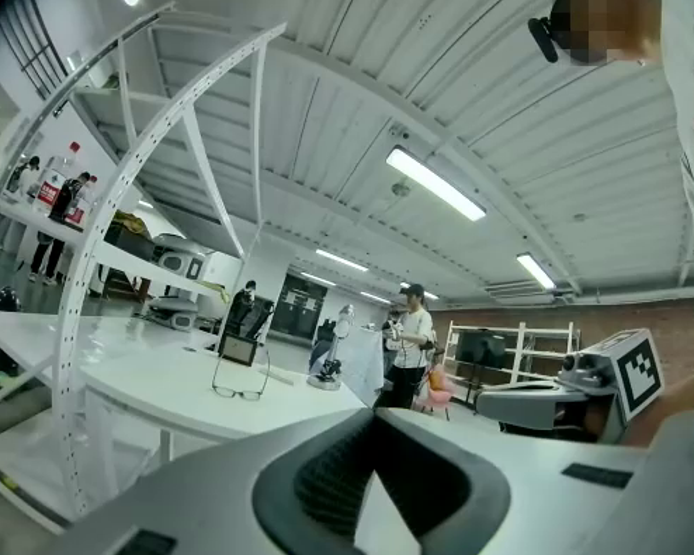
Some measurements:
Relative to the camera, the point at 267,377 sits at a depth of 0.72 meters.
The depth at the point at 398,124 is 1.76 meters.
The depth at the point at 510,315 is 3.87 meters.
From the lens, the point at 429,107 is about 1.49 meters away.
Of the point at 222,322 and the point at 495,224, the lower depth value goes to the point at 222,322.
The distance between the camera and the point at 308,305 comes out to 5.10 meters.
